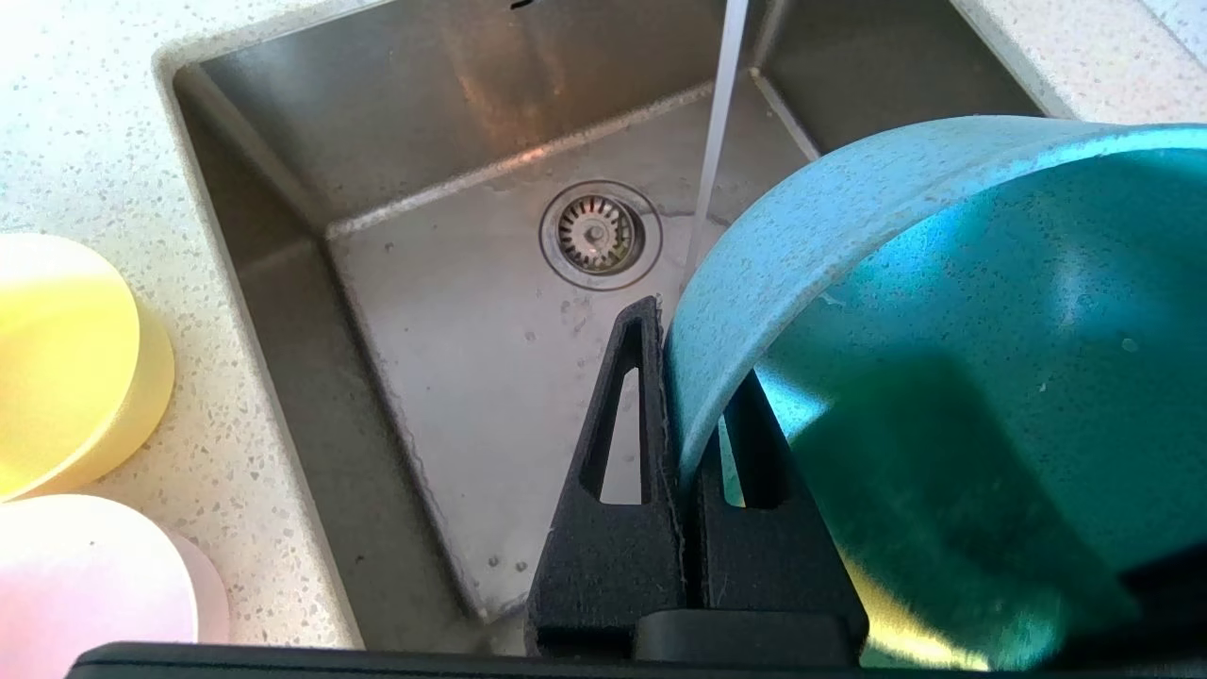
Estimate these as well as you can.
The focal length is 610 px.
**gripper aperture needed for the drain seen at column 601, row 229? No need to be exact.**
0.12 m

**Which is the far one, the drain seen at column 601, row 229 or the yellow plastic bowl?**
the drain

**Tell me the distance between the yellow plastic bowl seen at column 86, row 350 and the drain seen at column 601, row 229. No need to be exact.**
0.42 m

